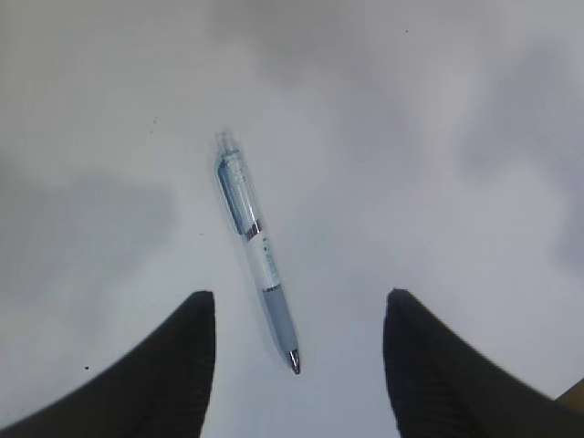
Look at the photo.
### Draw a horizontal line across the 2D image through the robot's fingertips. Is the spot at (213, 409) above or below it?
below

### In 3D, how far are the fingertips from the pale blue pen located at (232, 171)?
around 5.9 inches

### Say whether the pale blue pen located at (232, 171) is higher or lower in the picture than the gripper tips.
higher

